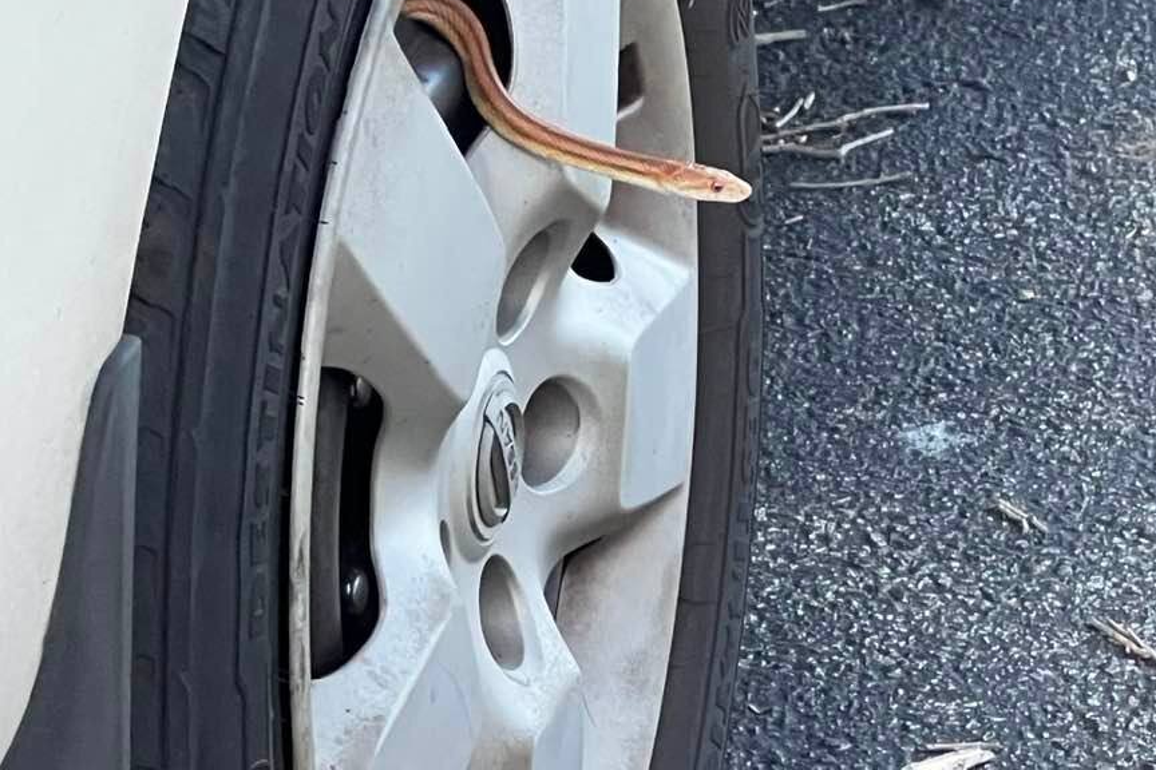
Can you tell how far the snake body at (x=542, y=130) is from the camera (meters)? Reply in plain English. 0.954 meters.
What depth does the camera see the wheel center cap at (x=498, y=453) at (meters)? Reply in plain English. Roughly 0.967 meters from the viewpoint.
How far from the camera would you say the wheel spoke at (x=411, y=251) is (meters)? Reply in plain English. I'd say 0.870 meters.
Which is closer: the surface at (x=1107, y=440), the surface at (x=101, y=594)? Reply in plain English. The surface at (x=101, y=594) is the nearer one.
depth of the surface at (x=237, y=360)
Use meters. Reply in plain English. I'd estimate 0.791 meters.
